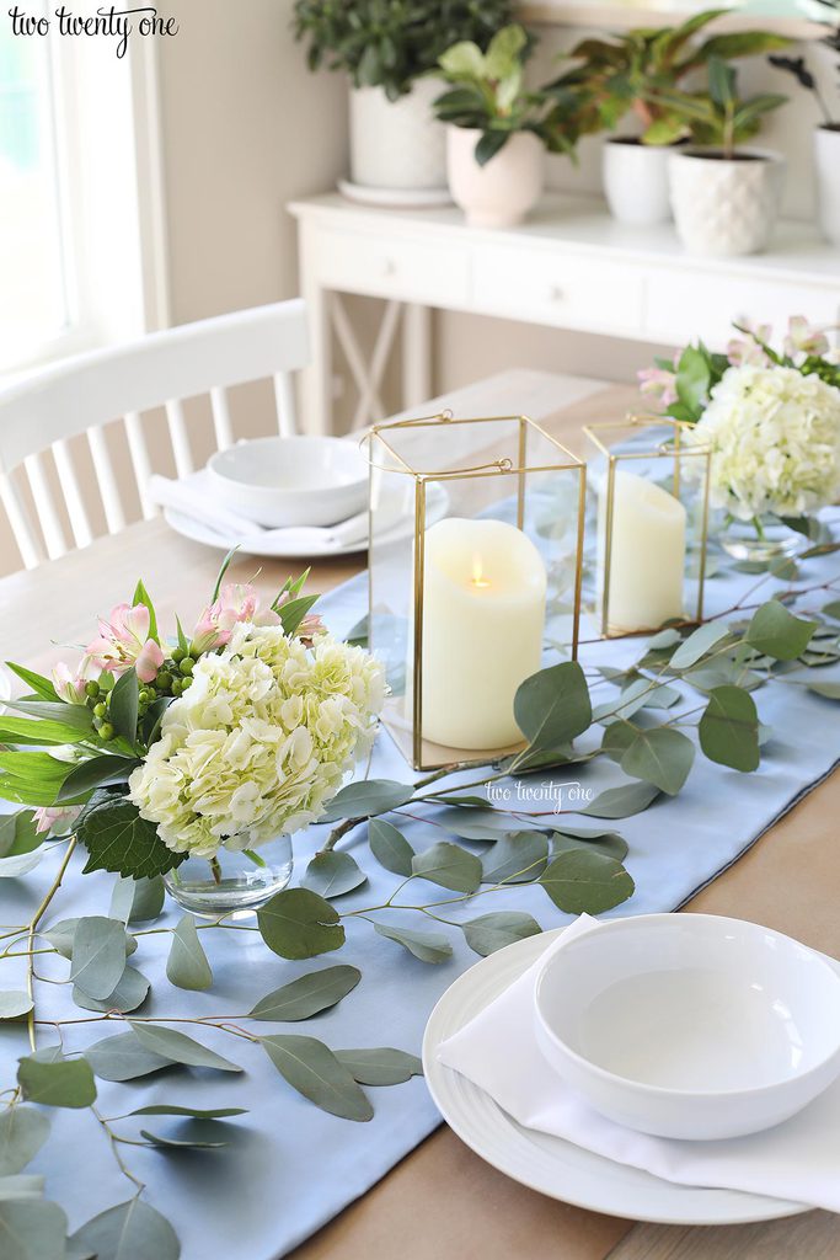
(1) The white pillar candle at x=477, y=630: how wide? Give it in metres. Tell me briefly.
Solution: Roughly 0.08 m.
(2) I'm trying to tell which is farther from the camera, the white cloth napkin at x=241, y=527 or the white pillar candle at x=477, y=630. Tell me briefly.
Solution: The white cloth napkin.
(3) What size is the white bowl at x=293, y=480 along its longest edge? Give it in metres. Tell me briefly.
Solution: Looks like 0.15 m.
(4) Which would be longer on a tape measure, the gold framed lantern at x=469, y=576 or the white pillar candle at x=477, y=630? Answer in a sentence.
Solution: That would be the gold framed lantern.
